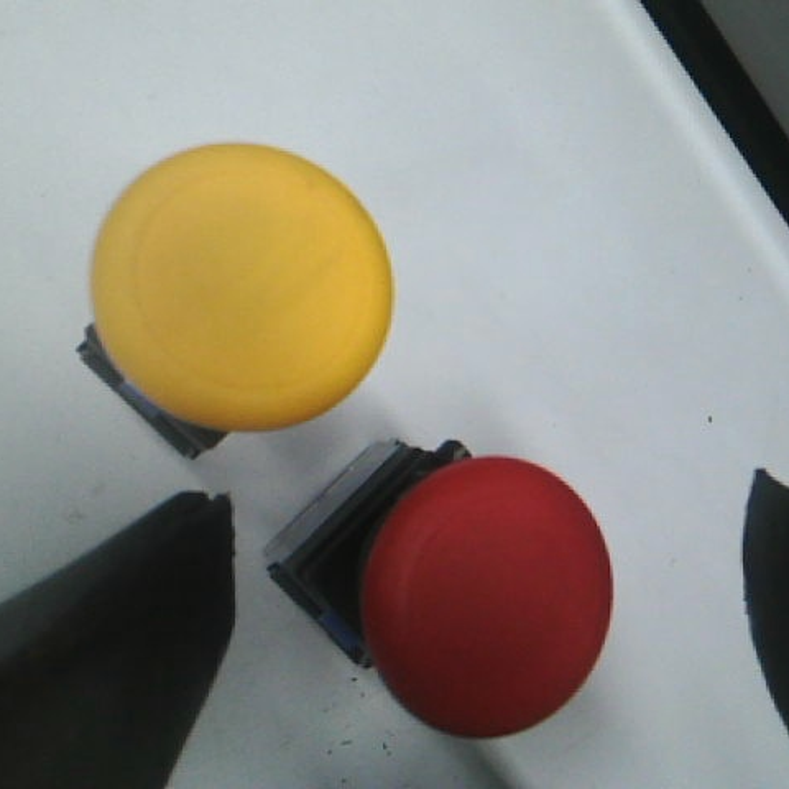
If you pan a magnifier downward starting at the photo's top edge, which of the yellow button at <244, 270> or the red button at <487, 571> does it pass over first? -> the yellow button
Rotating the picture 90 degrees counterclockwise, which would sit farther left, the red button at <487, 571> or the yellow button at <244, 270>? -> the yellow button
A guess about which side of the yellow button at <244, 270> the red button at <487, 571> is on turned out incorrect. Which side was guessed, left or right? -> left
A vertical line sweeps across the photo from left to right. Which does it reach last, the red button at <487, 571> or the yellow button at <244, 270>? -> the red button
